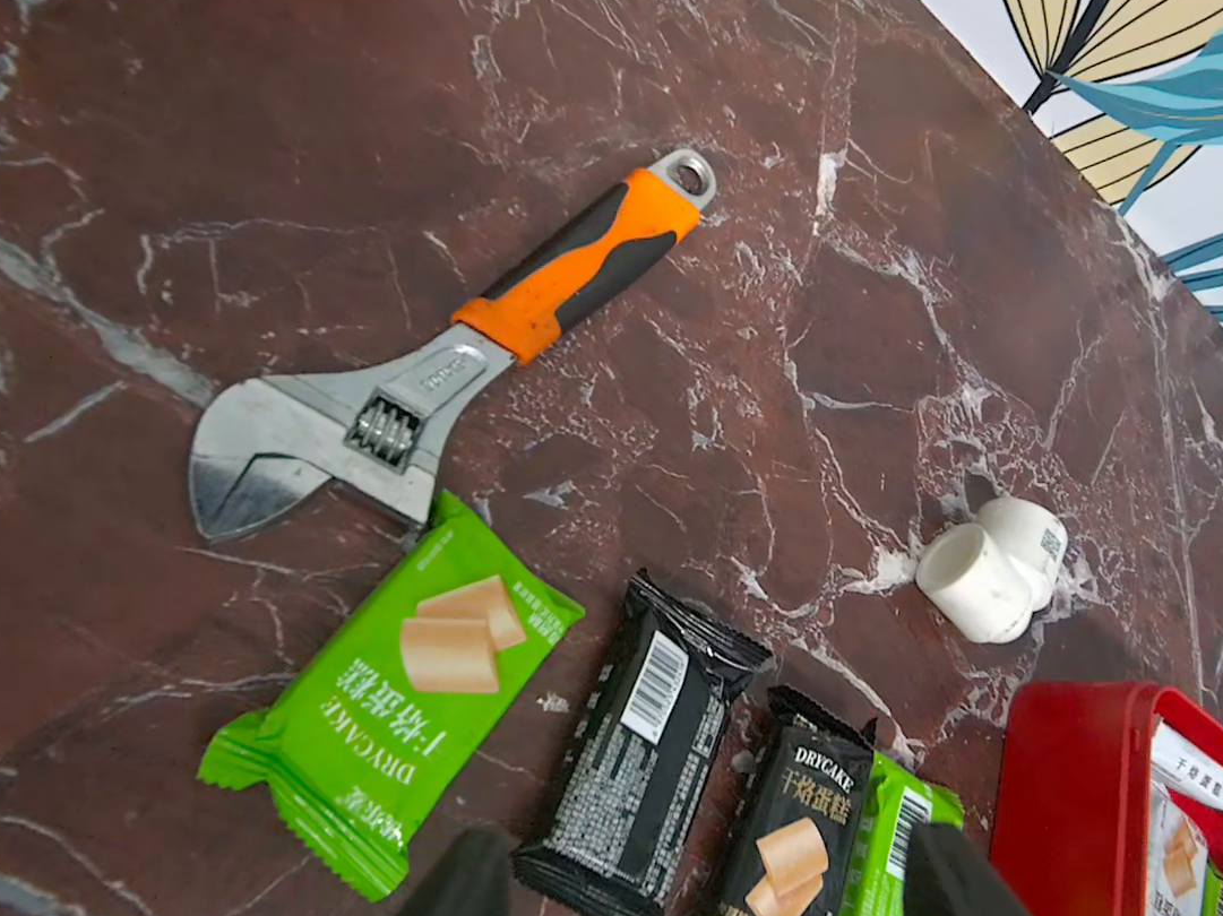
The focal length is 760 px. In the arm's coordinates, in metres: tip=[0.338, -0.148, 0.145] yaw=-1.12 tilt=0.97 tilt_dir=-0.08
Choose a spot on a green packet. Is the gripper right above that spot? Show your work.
Green packet: pixel (387, 692)
Spot straight below the gripper: (415, 779)
Gap right in the image ≈ -0.009 m
Gap up in the image ≈ 0.019 m
Image right, in the arm's axes = (cos(yaw), sin(yaw)) = (cos(-1.12), sin(-1.12)) = (0.436, -0.900)
Image up, in the arm's axes = (-sin(yaw), cos(yaw)) = (0.900, 0.436)
Move = gap right · image right + gap up · image up = -0.009 · (0.436, -0.900) + 0.019 · (0.900, 0.436) = (0.013, 0.016) m
Goal = tip + move = (0.338, -0.148) + (0.013, 0.016) = (0.351, -0.132) m
Distance to move = √(0.013² + 0.016²) = 0.021 m
Lined up (within 0.02 m)? 0.021 ≥ 0.02, so no
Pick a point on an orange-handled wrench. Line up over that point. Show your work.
Orange-handled wrench: pixel (442, 374)
Spot straight below the gripper: (415, 779)
Gap right in the image ≈ -0.003 m
Gap up in the image ≈ 0.099 m
Image right, in the arm's axes = (cos(yaw), sin(yaw)) = (cos(-1.12), sin(-1.12)) = (0.436, -0.900)
Image up, in the arm's axes = (-sin(yaw), cos(yaw)) = (0.900, 0.436)
Move = gap right · image right + gap up · image up = -0.003 · (0.436, -0.900) + 0.099 · (0.900, 0.436) = (0.088, 0.046) m
Goal = tip + move = (0.338, -0.148) + (0.088, 0.046) = (0.426, -0.102) m
Distance to move = √(0.088² + 0.046²) = 0.099 m
Lined up already (within 0.02 m)? 0.099 ≥ 0.02, so no
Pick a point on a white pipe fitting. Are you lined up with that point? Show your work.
White pipe fitting: pixel (992, 568)
Spot straight below the gripper: (415, 779)
Gap right in the image ≈ 0.204 m
Gap up in the image ≈ 0.061 m
Image right, in the arm's axes = (cos(yaw), sin(yaw)) = (cos(-1.12), sin(-1.12)) = (0.436, -0.900)
Image up, in the arm's axes = (-sin(yaw), cos(yaw)) = (0.900, 0.436)
Move = gap right · image right + gap up · image up = 0.204 · (0.436, -0.900) + 0.061 · (0.900, 0.436) = (0.144, -0.157) m
Goal = tip + move = (0.338, -0.148) + (0.144, -0.157) = (0.482, -0.305) m
Distance to move = √(0.144² + (-0.157)²) = 0.213 m
Lined up (within 0.02 m)? 0.213 ≥ 0.02, so no
